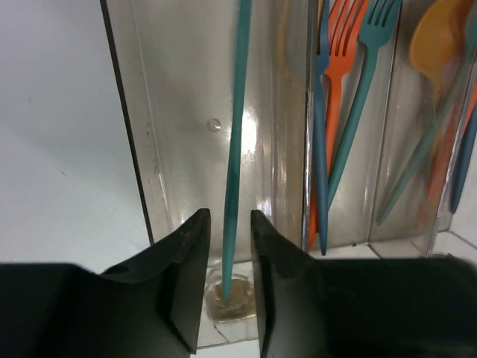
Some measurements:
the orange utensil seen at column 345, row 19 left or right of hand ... right
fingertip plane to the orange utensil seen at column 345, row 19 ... 3.7 in
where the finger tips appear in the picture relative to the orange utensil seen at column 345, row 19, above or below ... below
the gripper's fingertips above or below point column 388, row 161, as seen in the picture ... below
